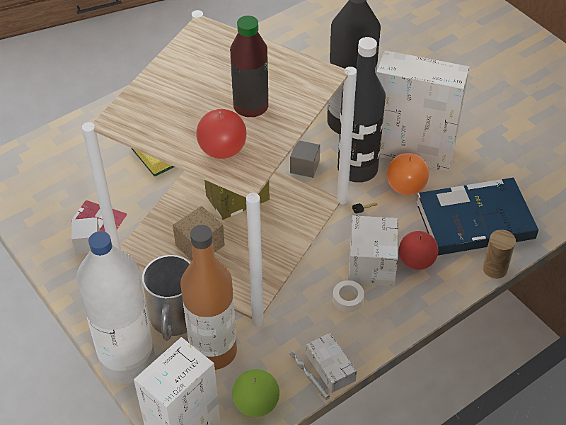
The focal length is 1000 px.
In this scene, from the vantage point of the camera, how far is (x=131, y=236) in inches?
69.00

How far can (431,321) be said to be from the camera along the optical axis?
1.643 m

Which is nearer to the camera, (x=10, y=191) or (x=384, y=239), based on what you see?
(x=384, y=239)

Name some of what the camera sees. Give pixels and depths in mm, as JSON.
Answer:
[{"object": "book", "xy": [475, 214], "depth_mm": 1756}, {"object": "cube", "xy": [83, 234], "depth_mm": 1708}]

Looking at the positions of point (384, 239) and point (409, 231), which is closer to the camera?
point (384, 239)

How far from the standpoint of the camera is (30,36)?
134.03 inches

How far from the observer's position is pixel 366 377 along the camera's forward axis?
1577 mm

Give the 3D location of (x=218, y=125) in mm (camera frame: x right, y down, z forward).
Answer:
(-90, -123, 1403)

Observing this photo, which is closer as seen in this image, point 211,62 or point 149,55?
point 211,62

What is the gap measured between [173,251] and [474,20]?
2.848 ft

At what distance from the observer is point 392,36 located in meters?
2.102

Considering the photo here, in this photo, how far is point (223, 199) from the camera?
173.4 centimetres

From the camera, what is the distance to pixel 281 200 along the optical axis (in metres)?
1.805

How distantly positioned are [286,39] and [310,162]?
394 millimetres

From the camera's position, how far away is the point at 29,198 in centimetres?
181.7

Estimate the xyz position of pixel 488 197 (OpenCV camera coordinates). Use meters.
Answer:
(0.368, -0.027, 1.782)

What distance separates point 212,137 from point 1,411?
1.381 m

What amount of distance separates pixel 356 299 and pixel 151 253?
1.206 feet
